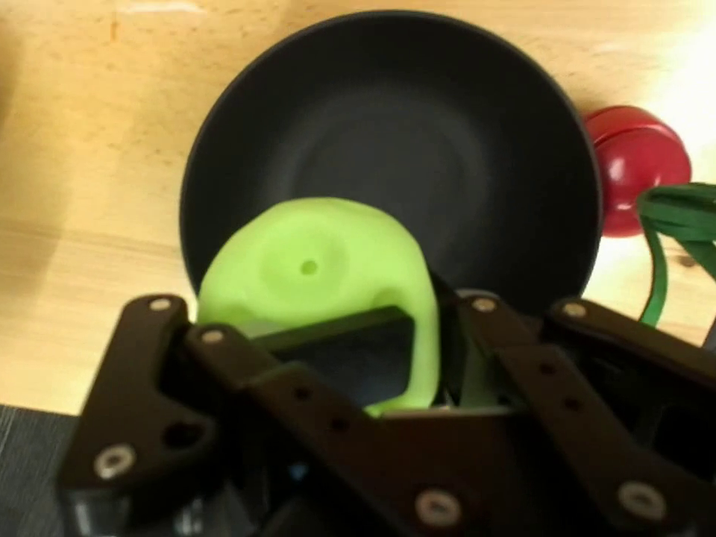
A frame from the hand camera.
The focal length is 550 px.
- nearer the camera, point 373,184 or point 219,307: point 219,307
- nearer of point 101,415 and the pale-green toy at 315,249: point 101,415
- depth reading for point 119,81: 10.9 inches
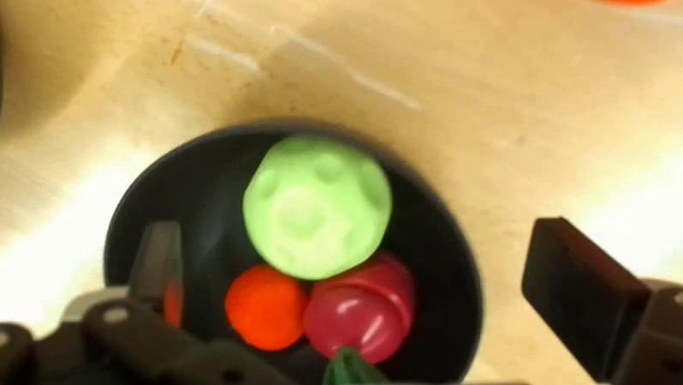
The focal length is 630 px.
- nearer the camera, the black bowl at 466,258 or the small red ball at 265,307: the black bowl
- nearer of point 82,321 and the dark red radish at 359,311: point 82,321
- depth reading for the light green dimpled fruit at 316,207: 10.0 inches
